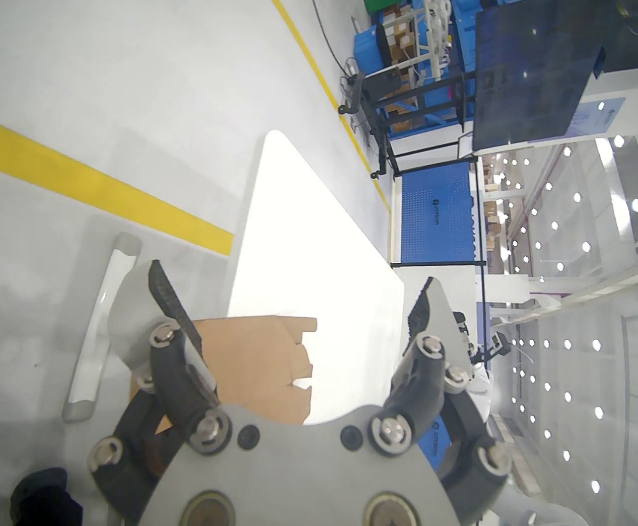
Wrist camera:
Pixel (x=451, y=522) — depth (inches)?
About 1.7 inches from the camera.
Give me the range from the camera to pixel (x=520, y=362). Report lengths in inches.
Depth: 207.0 inches.
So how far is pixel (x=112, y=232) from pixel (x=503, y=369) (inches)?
Close to 282.5 inches.
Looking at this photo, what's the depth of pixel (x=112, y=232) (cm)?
Roughly 61.2 centimetres from the viewpoint.
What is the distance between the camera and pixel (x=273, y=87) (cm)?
129.1 centimetres or so.
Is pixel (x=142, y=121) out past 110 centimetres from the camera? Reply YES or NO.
NO
